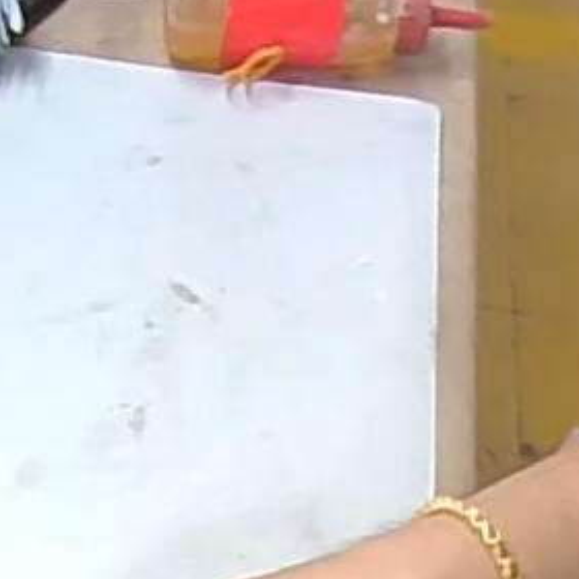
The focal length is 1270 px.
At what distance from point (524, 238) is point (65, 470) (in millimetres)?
1235

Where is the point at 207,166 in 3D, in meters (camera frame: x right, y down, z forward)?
(-0.033, -0.050, 0.511)

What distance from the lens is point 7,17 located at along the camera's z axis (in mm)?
512

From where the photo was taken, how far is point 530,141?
168.6cm

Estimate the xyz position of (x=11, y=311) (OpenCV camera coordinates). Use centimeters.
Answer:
(-9.9, 0.8, 45.1)

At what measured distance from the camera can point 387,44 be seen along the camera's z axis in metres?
0.548

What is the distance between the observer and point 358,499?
419mm

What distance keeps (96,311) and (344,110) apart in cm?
14.9

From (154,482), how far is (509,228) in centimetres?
122.7

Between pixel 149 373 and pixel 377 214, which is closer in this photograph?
pixel 149 373

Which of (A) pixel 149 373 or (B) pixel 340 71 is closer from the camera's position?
(A) pixel 149 373

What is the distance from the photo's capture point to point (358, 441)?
43.5 centimetres

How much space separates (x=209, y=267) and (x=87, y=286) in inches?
1.84

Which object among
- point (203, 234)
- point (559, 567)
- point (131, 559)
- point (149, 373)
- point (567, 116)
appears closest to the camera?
point (559, 567)

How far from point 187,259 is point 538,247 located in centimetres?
116.2

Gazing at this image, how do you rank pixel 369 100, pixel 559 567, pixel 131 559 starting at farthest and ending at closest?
pixel 369 100
pixel 131 559
pixel 559 567

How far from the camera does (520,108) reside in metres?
1.711

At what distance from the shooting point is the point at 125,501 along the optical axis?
408mm

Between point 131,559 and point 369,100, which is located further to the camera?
point 369,100

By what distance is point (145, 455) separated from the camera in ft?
1.380

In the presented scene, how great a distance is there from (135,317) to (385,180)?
4.94 inches

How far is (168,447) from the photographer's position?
16.63 inches

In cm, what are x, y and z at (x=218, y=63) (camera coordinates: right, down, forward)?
(-3.0, -9.7, 54.1)
